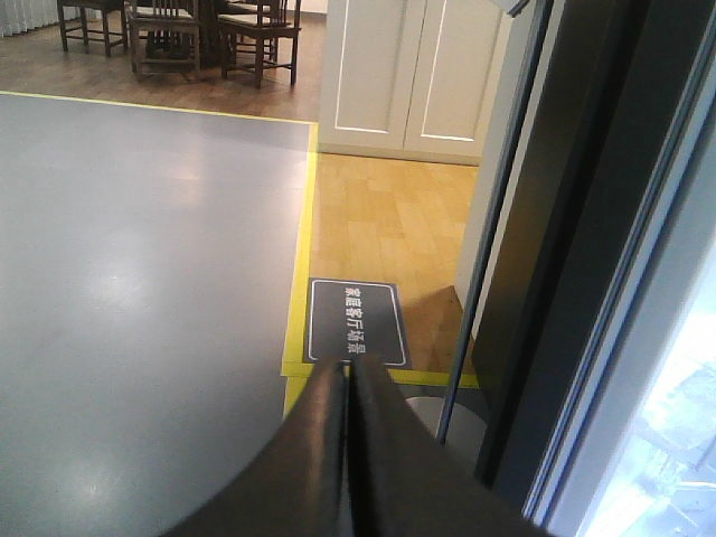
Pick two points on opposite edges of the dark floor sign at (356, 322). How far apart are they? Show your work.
True size ≈ 29.9 cm
Edges: (308, 319), (403, 326)
Size in pixels = √((403 - 308)² + (326 - 319)²) = 95 px
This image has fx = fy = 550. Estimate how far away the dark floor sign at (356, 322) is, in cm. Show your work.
Depth = focal length · true size / size in pixels = 550 · 29.9 / 95 = 173.1 cm
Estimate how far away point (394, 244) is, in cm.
224.1
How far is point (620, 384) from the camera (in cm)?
42.6
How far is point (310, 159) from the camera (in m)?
3.085
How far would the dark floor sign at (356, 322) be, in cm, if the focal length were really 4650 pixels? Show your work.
Depth = focal length · true size / size in pixels = 4650 · 29.9 / 95 = 1463.5 cm
